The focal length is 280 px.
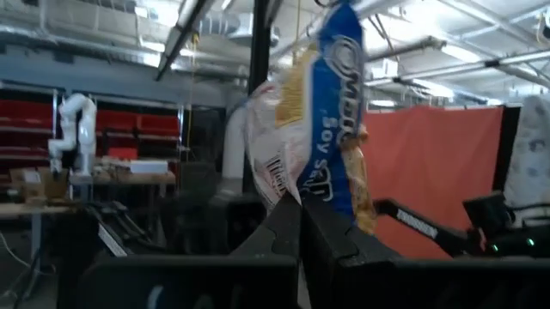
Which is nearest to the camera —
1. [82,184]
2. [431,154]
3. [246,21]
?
[431,154]

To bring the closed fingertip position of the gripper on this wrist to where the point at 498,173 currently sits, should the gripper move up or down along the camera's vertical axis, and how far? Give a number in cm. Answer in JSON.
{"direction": "down", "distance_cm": 7.2}

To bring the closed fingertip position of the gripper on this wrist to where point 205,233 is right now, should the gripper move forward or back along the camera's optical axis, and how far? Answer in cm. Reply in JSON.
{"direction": "forward", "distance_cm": 18.9}

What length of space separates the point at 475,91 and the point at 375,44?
208.1cm

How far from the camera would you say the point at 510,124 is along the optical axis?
1501mm

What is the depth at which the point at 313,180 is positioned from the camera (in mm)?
108

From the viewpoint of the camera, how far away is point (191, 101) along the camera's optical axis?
447.2 cm

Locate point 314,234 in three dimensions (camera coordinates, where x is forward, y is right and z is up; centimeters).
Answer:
(7.9, 1.1, -2.2)

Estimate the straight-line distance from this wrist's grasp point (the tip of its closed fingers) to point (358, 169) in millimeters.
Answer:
28

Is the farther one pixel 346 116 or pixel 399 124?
pixel 399 124

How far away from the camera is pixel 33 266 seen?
8.288 ft

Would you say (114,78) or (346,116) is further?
(114,78)

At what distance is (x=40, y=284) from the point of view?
2416 millimetres

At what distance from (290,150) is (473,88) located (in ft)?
17.588

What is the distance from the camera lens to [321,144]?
10.8cm

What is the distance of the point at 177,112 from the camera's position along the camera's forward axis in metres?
4.269

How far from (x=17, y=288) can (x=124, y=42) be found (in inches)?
123.08

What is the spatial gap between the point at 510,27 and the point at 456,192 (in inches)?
96.98

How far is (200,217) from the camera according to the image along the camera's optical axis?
0.301m

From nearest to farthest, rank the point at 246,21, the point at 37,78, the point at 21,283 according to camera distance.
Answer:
1. the point at 21,283
2. the point at 246,21
3. the point at 37,78

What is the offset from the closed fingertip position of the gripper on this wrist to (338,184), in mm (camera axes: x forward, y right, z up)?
(2, 14, 8)

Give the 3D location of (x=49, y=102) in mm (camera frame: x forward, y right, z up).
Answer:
(3787, -3134, 753)

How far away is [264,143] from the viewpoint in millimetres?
114

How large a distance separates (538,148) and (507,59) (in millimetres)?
2865

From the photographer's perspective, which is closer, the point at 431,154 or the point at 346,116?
the point at 346,116

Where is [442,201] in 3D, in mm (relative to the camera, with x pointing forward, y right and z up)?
(1671, 999, -267)

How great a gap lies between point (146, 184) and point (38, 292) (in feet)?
4.185
